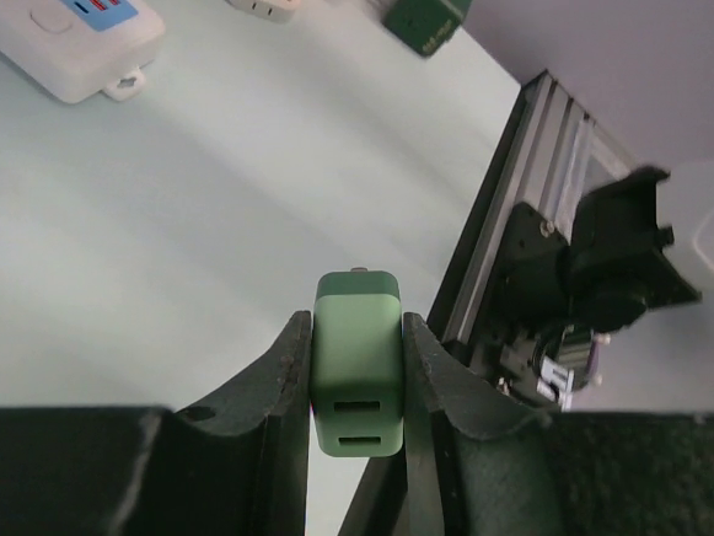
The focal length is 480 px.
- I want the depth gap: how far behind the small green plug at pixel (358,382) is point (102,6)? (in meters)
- 0.158 meters.
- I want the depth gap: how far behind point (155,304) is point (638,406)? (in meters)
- 0.187 meters.
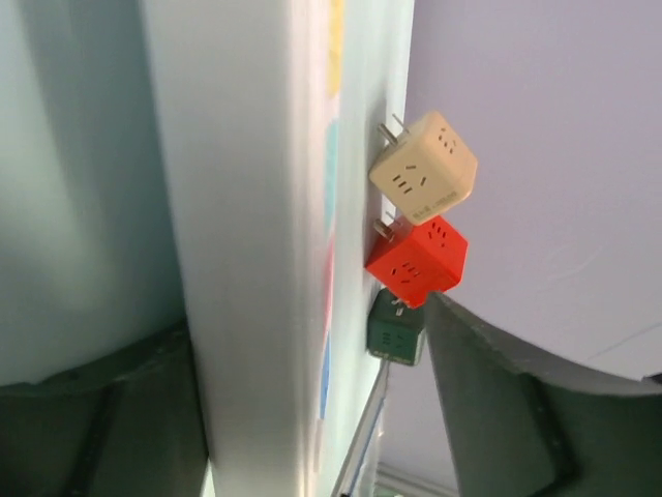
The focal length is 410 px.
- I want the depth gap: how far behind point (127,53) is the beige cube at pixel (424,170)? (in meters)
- 0.206 meters.
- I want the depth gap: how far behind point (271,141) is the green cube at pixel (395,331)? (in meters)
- 0.336 meters.
